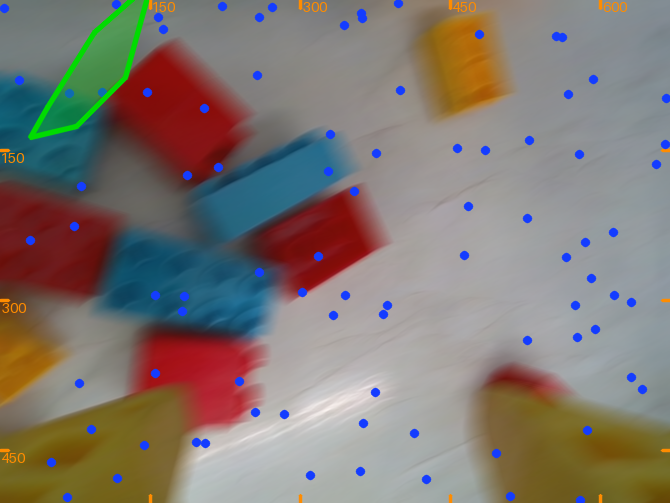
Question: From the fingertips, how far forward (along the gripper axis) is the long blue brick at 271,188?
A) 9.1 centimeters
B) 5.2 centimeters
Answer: A

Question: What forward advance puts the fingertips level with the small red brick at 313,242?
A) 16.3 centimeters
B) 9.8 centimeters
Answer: B

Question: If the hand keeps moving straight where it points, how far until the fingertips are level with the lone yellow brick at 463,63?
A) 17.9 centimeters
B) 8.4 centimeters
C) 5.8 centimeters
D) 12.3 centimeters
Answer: A

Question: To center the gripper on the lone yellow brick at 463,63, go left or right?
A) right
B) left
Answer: A

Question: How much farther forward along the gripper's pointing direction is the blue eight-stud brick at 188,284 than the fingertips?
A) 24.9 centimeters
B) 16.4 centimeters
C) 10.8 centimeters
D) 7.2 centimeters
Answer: D

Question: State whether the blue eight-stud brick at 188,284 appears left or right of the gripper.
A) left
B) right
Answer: A

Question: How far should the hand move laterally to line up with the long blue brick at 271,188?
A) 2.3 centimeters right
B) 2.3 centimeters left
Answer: B

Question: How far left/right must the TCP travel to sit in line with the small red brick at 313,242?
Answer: 0.7 centimeters left

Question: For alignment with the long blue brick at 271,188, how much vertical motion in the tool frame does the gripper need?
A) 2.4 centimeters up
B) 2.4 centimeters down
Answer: A

